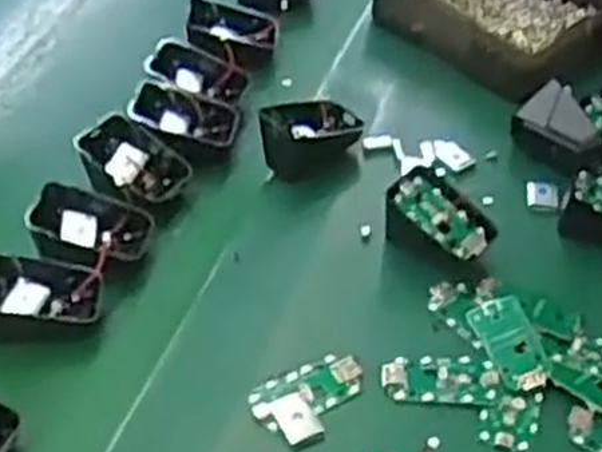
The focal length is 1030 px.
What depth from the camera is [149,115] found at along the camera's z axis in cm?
71.9

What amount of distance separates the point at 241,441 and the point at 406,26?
1.344ft

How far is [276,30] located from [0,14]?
0.778ft

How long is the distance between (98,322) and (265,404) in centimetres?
12.5

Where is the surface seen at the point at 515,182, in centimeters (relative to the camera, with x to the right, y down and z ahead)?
(14.9, -3.0, 70.8)

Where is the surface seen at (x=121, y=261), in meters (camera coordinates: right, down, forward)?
(-0.111, 0.023, 0.651)

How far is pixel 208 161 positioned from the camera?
0.722 m

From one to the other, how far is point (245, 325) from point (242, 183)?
134 millimetres

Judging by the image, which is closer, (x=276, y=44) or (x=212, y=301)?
(x=212, y=301)

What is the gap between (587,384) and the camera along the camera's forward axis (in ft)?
1.868

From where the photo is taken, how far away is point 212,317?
2.005 ft

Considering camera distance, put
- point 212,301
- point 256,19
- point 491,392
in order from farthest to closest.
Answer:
1. point 256,19
2. point 212,301
3. point 491,392

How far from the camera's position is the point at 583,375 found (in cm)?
57.4

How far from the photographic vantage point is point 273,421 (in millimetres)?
547

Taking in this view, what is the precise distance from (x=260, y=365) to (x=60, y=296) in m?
0.128

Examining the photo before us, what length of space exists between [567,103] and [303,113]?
18.2cm

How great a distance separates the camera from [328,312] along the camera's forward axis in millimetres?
613

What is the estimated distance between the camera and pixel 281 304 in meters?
0.619

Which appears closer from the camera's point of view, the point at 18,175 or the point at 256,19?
the point at 18,175

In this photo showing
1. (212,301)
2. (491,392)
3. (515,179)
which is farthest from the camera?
(515,179)

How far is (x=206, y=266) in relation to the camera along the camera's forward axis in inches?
25.36

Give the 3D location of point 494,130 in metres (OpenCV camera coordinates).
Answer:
(0.140, -0.069, 0.745)
